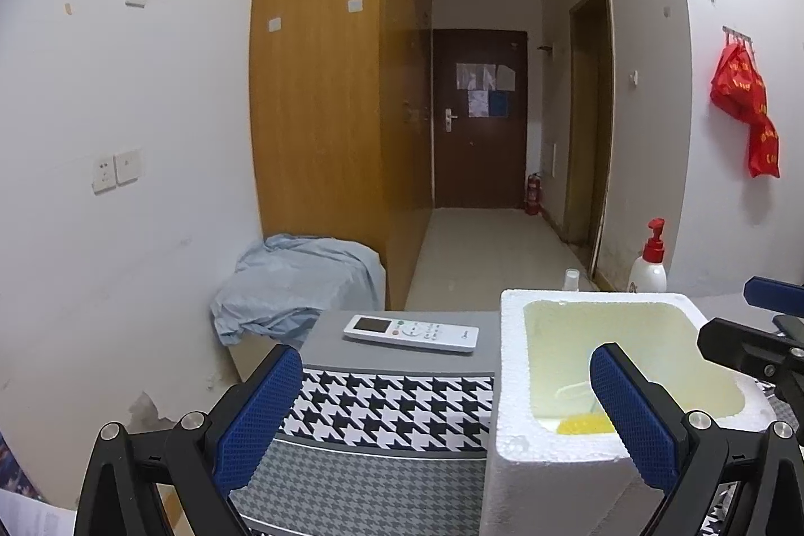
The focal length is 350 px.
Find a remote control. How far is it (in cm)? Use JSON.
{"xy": [396, 331], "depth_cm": 48.1}
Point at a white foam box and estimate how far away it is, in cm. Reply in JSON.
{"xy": [556, 495], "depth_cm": 14.0}
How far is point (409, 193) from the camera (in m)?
2.17
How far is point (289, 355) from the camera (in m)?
0.10
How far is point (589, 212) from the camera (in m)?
2.76
